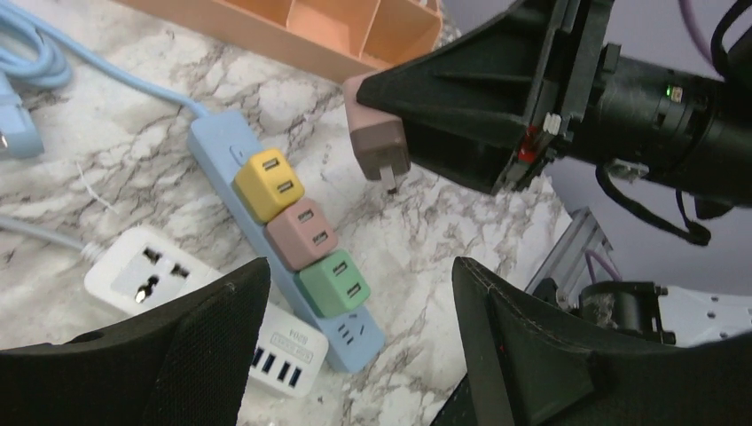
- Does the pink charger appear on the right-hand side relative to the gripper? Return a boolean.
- False
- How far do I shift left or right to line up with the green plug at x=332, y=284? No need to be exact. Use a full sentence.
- The side offset from the fingertips to the green plug at x=332, y=284 works out to 2 cm left.
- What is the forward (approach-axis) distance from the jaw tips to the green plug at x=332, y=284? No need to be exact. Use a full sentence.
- Depth-wise, along the approach, the green plug at x=332, y=284 lies in front of the fingers by 5 cm.
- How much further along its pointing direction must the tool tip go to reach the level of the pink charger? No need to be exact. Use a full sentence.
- To be level with the pink charger, the gripper must still advance 8 cm.
